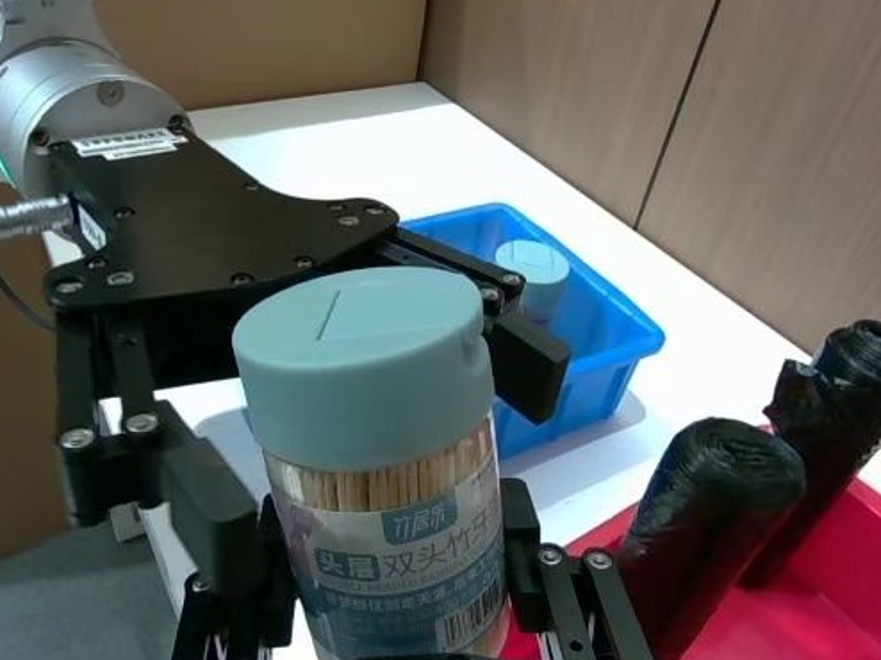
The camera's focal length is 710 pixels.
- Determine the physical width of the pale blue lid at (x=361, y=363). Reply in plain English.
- For the pale blue lid at (x=361, y=363), the width is 0.042 meters.
